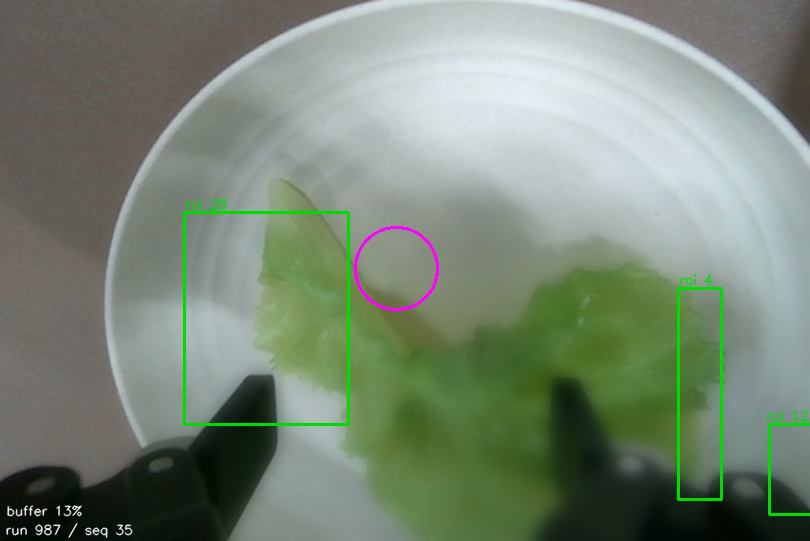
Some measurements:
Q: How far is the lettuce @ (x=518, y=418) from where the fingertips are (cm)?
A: I estimate 3.3 centimetres.
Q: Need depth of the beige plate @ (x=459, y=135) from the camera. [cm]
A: About 16.8 centimetres.
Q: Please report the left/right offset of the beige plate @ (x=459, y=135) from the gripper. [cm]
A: For the beige plate @ (x=459, y=135): 1.3 centimetres to the right.
